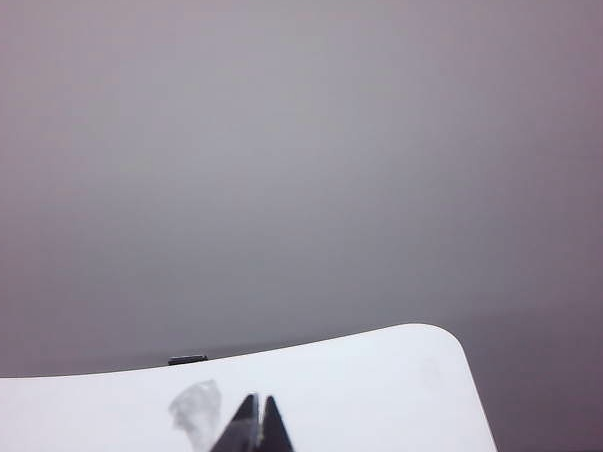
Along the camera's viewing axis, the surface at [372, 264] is 81.5 centimeters out.
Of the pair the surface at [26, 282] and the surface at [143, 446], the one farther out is the surface at [26, 282].
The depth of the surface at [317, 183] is 75.0 centimeters.
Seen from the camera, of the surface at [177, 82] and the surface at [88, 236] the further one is the surface at [88, 236].
